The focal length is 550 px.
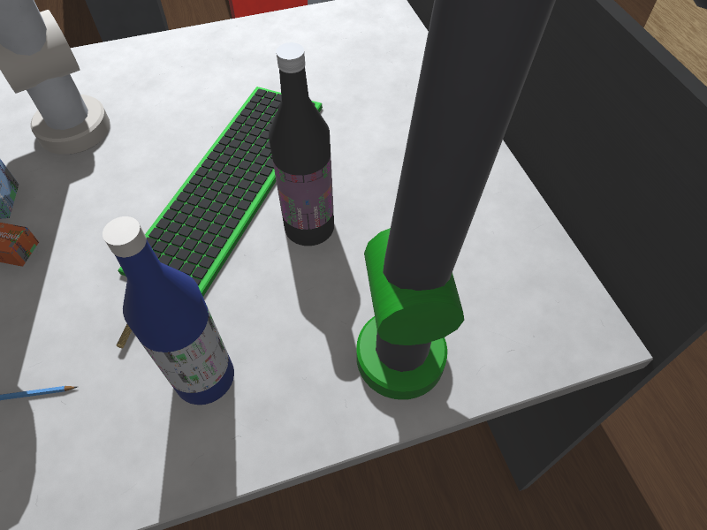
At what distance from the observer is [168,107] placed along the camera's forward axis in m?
0.991

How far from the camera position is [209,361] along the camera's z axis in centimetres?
60.8

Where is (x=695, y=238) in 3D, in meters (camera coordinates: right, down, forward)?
(0.370, -0.028, 0.593)

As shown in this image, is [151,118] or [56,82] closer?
[56,82]

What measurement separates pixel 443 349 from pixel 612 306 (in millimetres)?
261

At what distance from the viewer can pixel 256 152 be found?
0.902 meters

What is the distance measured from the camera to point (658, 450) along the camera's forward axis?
1.354m

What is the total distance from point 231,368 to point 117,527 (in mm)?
209

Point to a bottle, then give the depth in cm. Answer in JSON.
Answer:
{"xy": [170, 317], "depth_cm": 51.8}

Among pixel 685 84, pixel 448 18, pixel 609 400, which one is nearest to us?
pixel 448 18

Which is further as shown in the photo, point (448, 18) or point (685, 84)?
point (685, 84)

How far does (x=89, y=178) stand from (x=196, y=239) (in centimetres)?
24.2

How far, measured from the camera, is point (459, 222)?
434mm

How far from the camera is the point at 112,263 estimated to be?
0.797 m

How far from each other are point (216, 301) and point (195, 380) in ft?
0.536

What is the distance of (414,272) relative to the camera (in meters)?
0.490

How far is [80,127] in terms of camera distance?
35.81 inches

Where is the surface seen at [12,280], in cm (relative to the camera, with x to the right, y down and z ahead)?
(-48.5, 2.2, 78.1)
